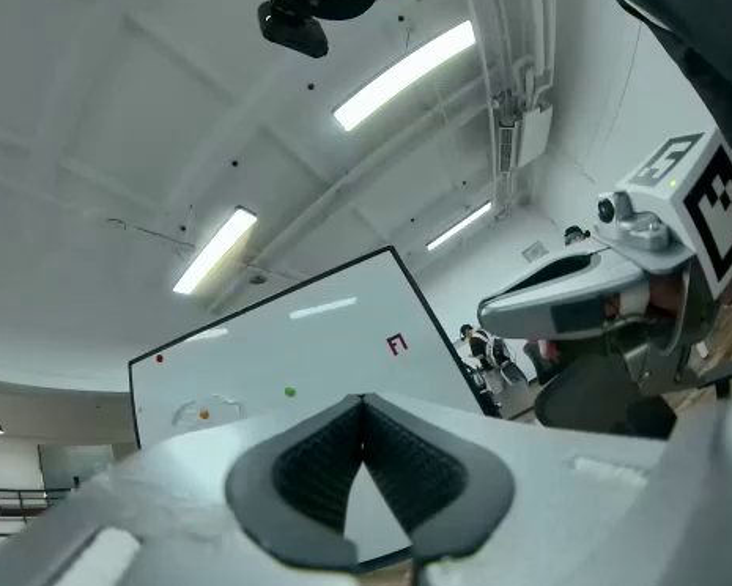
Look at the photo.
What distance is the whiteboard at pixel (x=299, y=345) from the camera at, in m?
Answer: 0.74 m
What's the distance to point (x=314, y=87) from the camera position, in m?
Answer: 1.74 m
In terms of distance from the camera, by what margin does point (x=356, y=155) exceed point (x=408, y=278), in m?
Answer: 1.74 m
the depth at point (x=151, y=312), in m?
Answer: 2.86 m
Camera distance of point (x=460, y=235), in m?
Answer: 4.43 m
